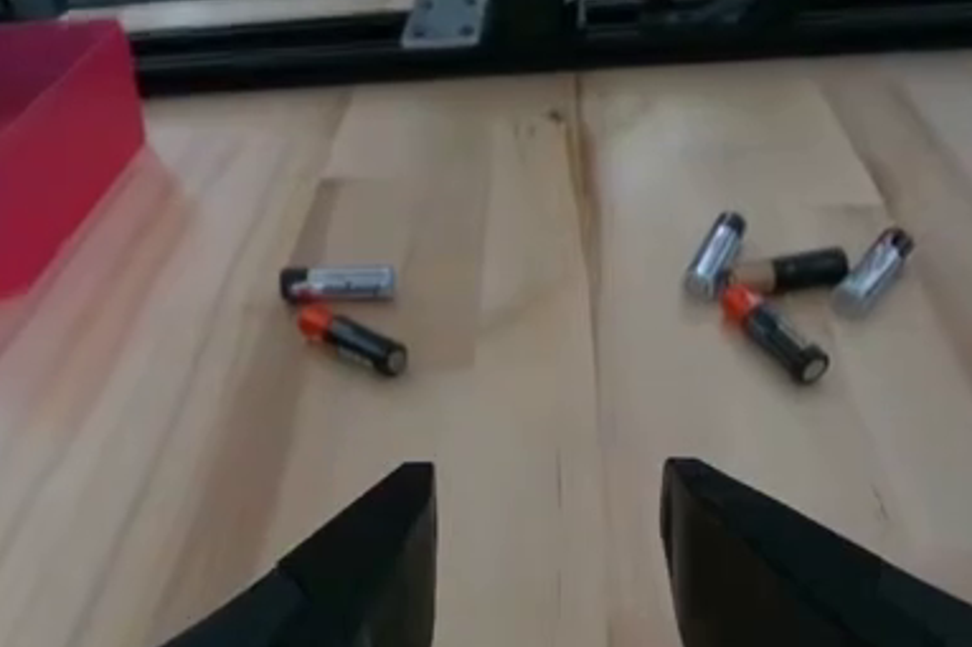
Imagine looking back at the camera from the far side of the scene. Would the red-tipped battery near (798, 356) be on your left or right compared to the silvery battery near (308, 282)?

left

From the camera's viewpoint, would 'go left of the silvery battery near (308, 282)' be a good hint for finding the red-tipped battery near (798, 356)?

no

